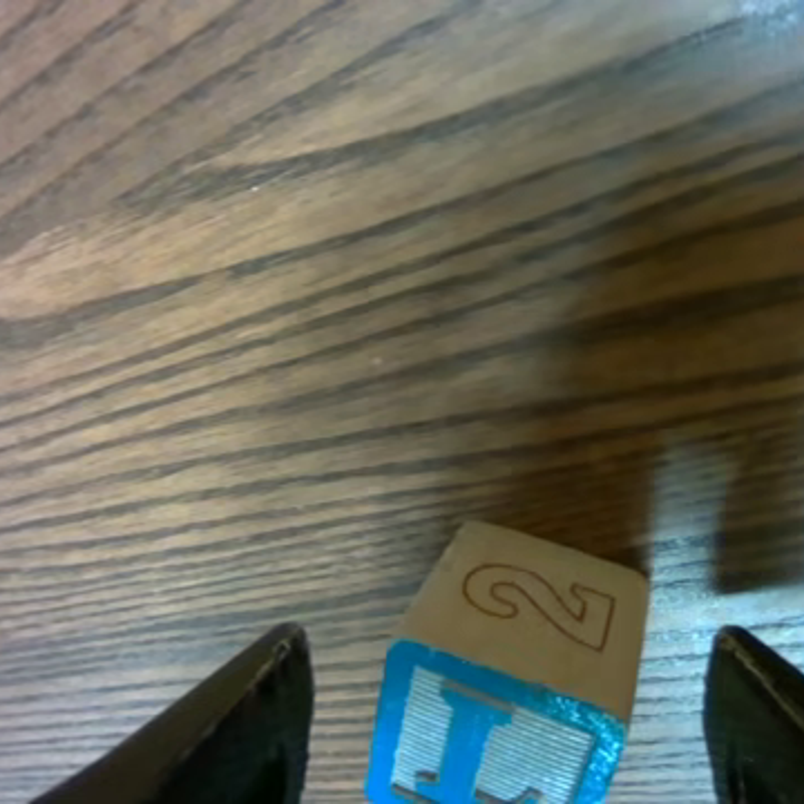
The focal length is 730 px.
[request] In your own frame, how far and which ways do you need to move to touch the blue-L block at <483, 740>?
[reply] left: 2 mm, down: 3 mm, back: 10 mm
